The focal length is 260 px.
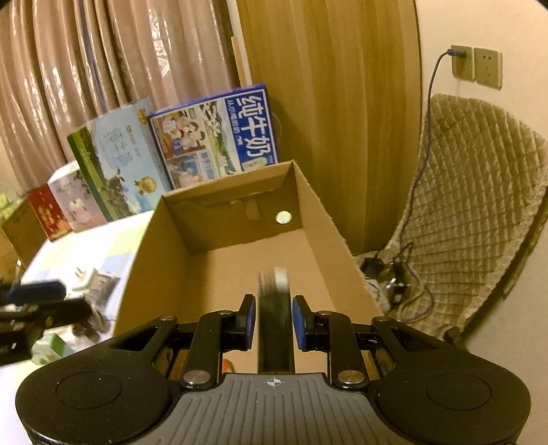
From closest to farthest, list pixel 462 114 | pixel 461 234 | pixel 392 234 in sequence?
pixel 462 114 < pixel 461 234 < pixel 392 234

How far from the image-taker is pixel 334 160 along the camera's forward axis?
2.424 ft

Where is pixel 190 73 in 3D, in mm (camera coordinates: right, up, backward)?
(-451, 825, -1228)

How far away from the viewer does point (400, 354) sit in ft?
0.200

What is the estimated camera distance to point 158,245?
33.1 centimetres

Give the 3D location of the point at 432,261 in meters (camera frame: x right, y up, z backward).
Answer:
(0.448, -0.103, -0.642)

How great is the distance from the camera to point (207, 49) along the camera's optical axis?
1162 millimetres

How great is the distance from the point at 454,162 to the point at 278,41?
1.694 feet

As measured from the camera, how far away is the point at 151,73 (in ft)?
3.830

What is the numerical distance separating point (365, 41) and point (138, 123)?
59.7 centimetres

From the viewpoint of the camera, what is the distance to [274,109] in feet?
2.082

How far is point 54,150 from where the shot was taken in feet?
3.941

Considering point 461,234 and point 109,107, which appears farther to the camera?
point 109,107

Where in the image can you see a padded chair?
(477, 213)

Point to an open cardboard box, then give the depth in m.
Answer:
(190,241), 0.433 m

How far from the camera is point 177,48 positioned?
1.117 m

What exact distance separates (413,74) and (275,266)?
26.70 inches

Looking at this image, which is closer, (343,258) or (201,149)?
(343,258)

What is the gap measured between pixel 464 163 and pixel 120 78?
160.2 centimetres
